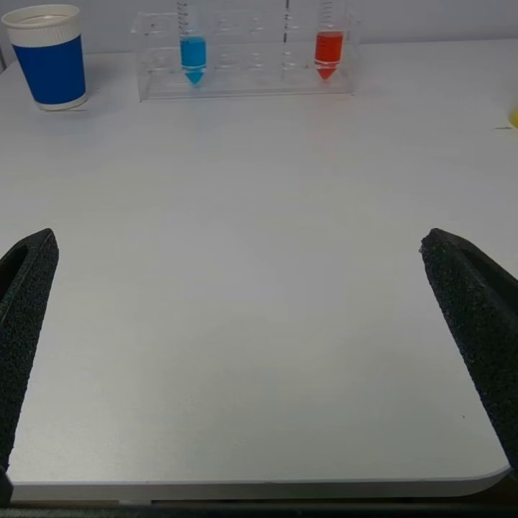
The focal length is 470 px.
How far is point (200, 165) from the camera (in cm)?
41.6
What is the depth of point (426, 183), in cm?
38.2
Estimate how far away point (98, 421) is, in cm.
23.3
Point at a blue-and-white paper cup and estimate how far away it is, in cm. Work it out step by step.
Pixel: (42, 26)
Edges: (19, 60), (81, 54)
Apparent span = √((81 - 19)² + (60 - 54)²) = 62 px
Actual span ≈ 6.4 cm
Depth = focal length · actual span / apparent span = 470 · 6.4 / 62 = 48.5 cm
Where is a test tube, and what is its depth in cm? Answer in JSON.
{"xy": [193, 47], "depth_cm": 50.4}
